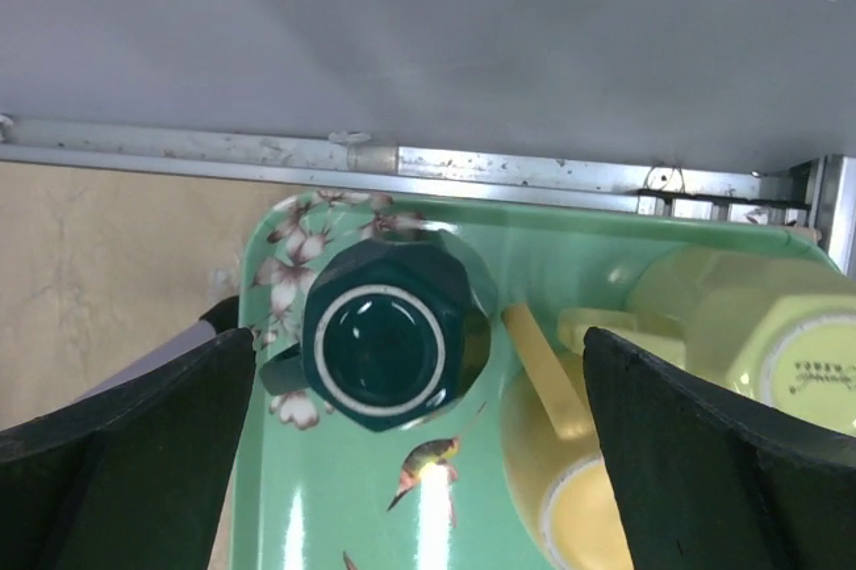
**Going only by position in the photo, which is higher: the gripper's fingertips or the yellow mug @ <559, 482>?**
The gripper's fingertips are higher in the photo.

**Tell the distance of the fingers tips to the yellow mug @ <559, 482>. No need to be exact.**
Around 9 centimetres to the yellow mug @ <559, 482>.

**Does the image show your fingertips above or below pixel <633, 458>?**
In the image, the fingertips are above pixel <633, 458>.

